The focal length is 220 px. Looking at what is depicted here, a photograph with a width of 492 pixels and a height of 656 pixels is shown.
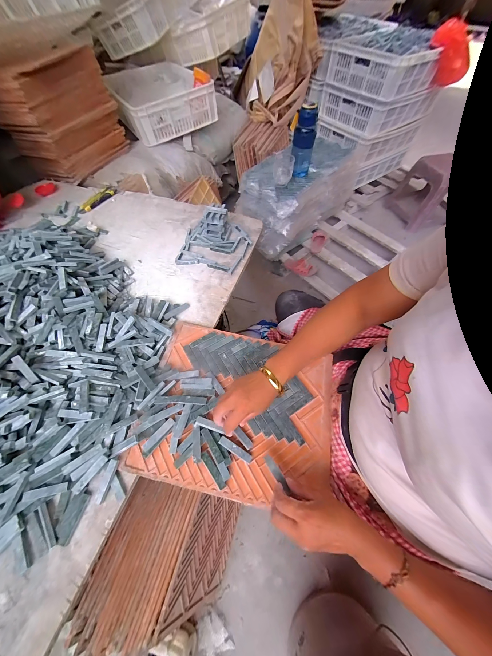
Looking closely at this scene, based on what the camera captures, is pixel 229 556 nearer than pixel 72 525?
No

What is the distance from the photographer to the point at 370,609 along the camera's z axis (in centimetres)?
56.9

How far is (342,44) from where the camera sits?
978 mm

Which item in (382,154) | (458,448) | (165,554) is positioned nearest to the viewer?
(458,448)

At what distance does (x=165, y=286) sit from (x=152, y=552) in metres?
0.559

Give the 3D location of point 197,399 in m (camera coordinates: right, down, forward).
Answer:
(-0.091, 0.133, 0.419)

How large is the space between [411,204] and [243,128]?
41.46 inches

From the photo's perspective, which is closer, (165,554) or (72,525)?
(72,525)

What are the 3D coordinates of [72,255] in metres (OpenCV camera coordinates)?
(-0.404, -0.168, 0.523)

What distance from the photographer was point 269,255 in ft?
3.611

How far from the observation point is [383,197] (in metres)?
1.377

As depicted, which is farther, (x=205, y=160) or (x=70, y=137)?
(x=205, y=160)

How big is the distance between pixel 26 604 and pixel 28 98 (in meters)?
1.110

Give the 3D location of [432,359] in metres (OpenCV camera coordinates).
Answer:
(0.186, 0.031, 0.223)

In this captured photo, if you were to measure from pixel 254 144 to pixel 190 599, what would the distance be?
172.4cm

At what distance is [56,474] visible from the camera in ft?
1.191

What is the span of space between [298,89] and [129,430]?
1684 millimetres

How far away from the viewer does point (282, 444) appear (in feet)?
1.330

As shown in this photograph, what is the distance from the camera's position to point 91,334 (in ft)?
1.460

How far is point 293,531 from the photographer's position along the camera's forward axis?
11.86 inches

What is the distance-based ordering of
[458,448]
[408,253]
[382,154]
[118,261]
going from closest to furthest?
[458,448] → [408,253] → [118,261] → [382,154]

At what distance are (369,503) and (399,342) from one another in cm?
26.5

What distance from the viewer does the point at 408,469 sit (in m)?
0.223
